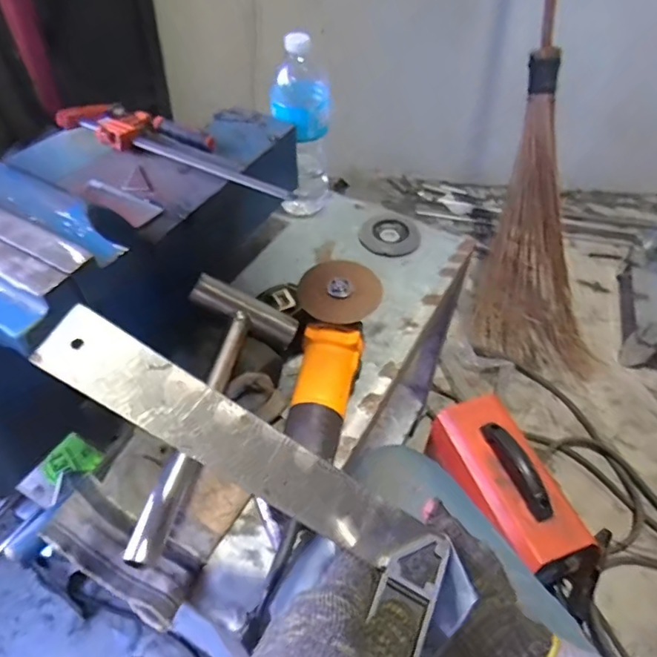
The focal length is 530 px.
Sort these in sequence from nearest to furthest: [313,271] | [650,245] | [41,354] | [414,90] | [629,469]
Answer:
[41,354], [313,271], [629,469], [650,245], [414,90]

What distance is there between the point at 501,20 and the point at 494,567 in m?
1.503

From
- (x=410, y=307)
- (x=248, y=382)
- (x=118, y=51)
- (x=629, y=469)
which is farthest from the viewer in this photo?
(x=118, y=51)

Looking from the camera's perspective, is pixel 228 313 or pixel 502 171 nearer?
pixel 228 313

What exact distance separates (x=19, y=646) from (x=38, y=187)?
0.840 meters

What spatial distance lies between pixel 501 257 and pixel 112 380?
1246 mm

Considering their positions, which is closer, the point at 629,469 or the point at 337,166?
the point at 629,469

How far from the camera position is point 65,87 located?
4.848 feet

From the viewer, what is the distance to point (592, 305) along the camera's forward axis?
1.468m

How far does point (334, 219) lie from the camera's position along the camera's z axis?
83.8 centimetres

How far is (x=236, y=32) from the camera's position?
1454 mm

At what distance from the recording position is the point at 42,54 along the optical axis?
143.3cm

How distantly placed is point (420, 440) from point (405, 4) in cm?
124.0

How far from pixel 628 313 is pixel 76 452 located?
54.66 inches

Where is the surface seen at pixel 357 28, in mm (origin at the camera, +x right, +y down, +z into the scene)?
(92, -940, 1646)

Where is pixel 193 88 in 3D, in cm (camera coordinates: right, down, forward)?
(-39.6, -70.6, 154.7)

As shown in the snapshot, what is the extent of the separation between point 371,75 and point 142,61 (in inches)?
30.30

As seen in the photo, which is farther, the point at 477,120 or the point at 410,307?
the point at 477,120

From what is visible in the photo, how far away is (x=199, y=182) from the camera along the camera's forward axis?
22.07 inches

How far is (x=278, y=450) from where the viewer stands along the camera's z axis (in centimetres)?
34.8

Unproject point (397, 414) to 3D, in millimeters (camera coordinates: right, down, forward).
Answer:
(141, 175, 1066)

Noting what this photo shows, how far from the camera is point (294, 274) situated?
2.517 feet

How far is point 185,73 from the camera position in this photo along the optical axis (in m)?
1.522
